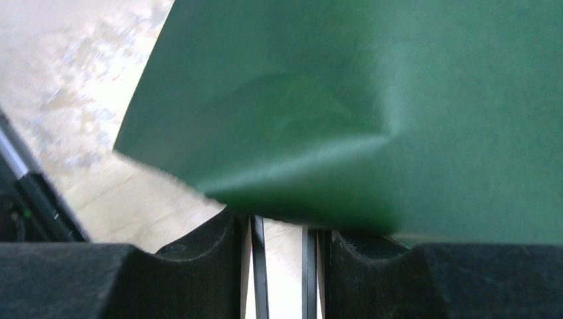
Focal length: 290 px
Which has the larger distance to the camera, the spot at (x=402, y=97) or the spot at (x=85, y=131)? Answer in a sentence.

The spot at (x=85, y=131) is further away.

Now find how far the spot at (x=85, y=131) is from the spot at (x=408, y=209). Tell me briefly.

Around 27.3 cm, point to point.

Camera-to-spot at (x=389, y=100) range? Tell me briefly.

8.7 cm, roughly.

